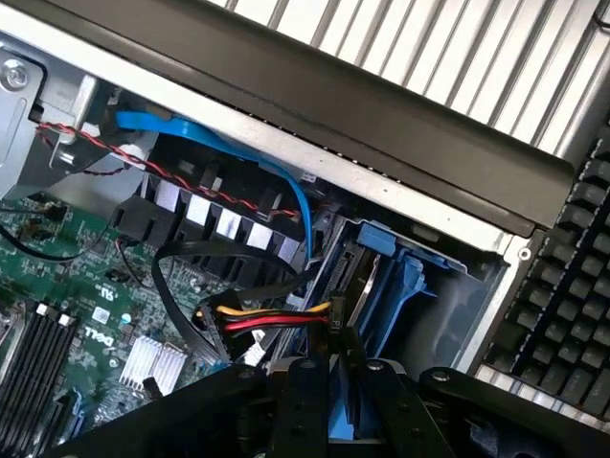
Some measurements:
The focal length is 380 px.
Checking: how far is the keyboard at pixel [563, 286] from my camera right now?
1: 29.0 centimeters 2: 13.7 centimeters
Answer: 1
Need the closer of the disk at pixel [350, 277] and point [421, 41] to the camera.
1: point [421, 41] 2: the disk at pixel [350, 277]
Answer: 2
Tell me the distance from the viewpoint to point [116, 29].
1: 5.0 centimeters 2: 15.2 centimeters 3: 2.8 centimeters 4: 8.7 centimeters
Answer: 2
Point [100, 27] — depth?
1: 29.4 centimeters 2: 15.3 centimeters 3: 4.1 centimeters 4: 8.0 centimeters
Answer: 2
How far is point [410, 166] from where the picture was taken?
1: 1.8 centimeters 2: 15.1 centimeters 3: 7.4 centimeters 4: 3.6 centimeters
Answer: 2
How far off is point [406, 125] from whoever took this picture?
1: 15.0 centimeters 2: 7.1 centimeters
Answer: 1
